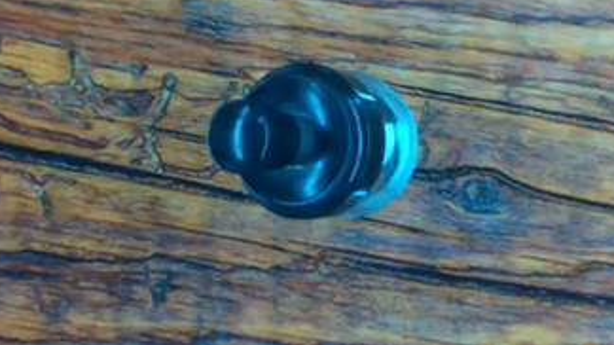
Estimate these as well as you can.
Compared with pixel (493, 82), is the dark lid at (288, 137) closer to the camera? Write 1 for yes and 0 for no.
1
